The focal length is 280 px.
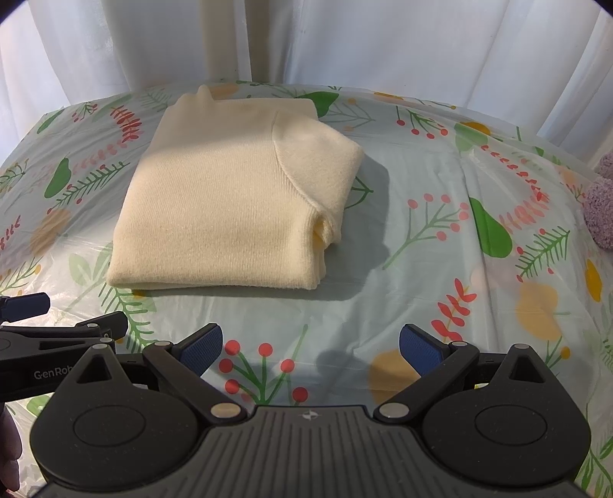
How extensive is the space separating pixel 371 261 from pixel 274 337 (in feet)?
0.350

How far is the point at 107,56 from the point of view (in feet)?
1.119

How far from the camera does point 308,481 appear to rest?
0.124 ft

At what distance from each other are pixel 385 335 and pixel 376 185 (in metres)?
0.163

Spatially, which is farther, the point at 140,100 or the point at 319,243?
the point at 140,100

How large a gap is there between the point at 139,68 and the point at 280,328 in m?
0.532

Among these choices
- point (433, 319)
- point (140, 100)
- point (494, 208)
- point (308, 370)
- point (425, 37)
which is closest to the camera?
point (308, 370)

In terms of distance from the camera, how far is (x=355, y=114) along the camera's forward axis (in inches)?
14.12

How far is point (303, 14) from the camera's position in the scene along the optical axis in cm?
32.2

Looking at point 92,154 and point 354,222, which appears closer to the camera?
point 354,222

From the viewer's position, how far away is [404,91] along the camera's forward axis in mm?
441

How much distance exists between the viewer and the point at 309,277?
205 millimetres

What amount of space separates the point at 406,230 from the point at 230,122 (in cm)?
23.3

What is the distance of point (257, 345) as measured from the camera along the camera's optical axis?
211 mm

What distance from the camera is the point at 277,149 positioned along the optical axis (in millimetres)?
255

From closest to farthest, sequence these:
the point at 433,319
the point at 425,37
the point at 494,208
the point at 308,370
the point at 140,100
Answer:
the point at 308,370 < the point at 433,319 < the point at 494,208 < the point at 425,37 < the point at 140,100

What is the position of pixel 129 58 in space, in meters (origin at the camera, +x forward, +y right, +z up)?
(0.354, -0.332, 0.371)

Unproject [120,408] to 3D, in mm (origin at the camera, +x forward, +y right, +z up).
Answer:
(48, -43, -34)

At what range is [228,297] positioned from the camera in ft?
0.754

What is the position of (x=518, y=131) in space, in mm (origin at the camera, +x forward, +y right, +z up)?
(401, 408, 245)

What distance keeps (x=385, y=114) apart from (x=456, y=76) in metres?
0.189

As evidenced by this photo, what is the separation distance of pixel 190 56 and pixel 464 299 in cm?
54.1

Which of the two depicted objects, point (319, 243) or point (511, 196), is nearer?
point (319, 243)
